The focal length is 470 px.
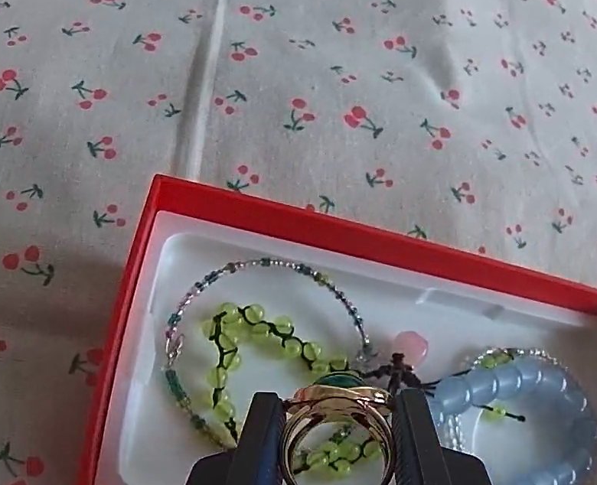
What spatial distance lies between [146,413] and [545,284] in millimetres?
135

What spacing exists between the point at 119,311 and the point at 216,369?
0.031 m

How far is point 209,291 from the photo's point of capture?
0.158 metres

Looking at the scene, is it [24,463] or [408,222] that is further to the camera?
[408,222]

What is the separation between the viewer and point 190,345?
150mm

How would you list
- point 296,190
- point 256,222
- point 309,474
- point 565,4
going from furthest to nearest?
1. point 565,4
2. point 296,190
3. point 256,222
4. point 309,474

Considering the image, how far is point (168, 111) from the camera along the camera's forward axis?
9.03 inches

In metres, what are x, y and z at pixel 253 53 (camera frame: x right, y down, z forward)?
(-0.022, -0.090, 0.258)

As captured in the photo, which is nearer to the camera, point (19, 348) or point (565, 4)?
point (19, 348)

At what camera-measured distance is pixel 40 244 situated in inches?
7.32

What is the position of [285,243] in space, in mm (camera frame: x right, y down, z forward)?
(-4, 0, 171)

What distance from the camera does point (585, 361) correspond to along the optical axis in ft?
0.608

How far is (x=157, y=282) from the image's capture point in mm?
155

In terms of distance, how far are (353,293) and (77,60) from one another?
6.39 inches

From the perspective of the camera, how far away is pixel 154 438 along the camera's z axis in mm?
136

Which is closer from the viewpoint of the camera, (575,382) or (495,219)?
(575,382)

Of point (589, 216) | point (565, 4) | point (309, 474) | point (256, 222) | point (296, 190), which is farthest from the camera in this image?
point (565, 4)

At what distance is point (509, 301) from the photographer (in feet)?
0.609

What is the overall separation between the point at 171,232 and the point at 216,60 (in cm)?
11.9

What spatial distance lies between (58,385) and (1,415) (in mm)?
22

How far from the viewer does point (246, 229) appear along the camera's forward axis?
6.62 inches

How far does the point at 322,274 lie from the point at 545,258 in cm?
13.7

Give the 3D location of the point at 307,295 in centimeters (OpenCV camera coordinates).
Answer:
(0.3, 1.6, 16.7)
